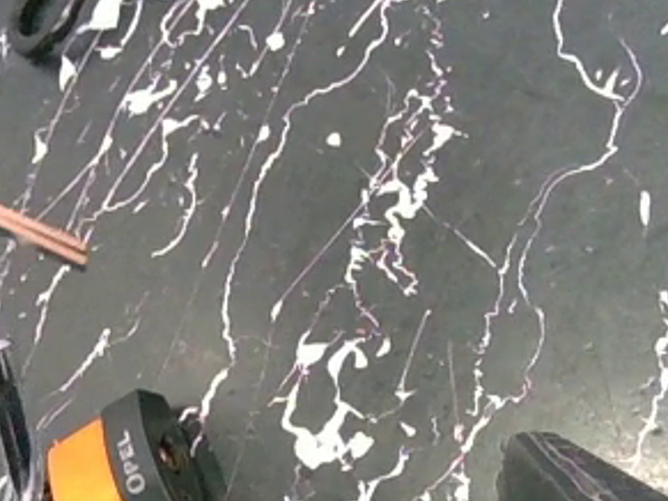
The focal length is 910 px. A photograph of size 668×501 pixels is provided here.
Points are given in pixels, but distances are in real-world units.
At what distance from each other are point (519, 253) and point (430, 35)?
0.09 meters

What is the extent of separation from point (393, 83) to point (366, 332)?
0.09 m

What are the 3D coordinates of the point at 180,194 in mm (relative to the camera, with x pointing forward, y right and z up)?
(324, -55, 20)

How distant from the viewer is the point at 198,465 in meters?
0.28

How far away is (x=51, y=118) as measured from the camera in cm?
35.8

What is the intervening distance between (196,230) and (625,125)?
0.469ft

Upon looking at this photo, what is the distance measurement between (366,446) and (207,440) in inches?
2.11

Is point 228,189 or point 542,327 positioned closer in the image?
point 542,327

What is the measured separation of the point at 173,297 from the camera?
12.21 inches

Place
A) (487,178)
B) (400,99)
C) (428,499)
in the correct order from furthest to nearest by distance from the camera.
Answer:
(400,99)
(487,178)
(428,499)

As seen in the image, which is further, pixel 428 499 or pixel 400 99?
pixel 400 99

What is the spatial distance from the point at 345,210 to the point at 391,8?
0.07 m

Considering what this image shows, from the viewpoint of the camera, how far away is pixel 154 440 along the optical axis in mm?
270

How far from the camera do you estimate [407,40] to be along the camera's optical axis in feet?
1.03

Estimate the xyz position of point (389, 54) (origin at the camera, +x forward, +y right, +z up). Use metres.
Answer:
(0.315, 0.018, 0.065)

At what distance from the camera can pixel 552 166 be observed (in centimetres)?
28.1

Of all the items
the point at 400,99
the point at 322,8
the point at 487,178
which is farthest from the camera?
the point at 322,8

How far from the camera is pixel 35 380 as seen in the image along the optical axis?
1.042ft

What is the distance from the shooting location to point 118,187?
1.098 feet

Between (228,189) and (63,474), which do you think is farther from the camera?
(228,189)

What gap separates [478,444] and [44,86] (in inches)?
8.91

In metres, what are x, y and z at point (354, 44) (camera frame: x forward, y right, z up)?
(0.321, 0.007, 0.070)

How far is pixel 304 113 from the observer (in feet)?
1.04
